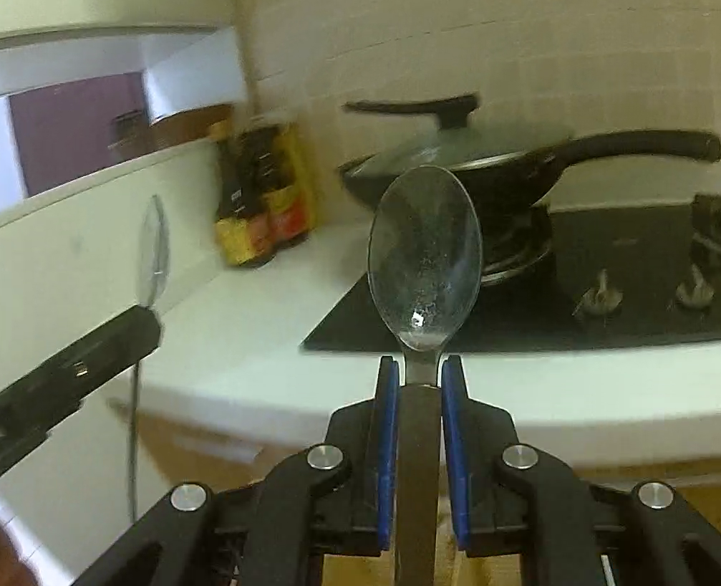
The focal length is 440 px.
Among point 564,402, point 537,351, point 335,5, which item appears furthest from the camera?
point 335,5

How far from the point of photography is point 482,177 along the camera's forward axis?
0.42 m

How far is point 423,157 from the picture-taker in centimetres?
46.0

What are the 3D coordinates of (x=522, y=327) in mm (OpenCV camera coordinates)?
(157, 35, 408)

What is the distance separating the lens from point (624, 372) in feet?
1.00

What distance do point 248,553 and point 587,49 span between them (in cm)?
84.4

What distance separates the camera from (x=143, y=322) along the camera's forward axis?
0.15 meters

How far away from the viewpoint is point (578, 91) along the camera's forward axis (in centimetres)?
66.3

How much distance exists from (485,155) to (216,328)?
1.369ft

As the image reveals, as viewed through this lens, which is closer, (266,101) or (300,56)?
(300,56)

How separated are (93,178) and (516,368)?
0.64 metres

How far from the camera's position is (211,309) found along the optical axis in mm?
663

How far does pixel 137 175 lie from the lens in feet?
2.15

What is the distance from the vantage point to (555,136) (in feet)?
1.44

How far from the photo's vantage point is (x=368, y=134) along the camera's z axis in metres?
0.86

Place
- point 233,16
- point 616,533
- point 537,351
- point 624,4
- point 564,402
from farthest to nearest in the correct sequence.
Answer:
point 233,16
point 624,4
point 537,351
point 564,402
point 616,533

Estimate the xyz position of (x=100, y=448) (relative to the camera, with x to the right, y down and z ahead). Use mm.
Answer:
(-408, 240, 564)

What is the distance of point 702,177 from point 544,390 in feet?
2.13

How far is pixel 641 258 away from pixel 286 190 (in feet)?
2.09

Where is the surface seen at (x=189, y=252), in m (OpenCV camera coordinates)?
(-0.316, -0.070, 0.763)

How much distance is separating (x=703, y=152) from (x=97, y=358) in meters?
0.41

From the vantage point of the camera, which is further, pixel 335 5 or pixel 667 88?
pixel 335 5

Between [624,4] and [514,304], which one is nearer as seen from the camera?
[514,304]
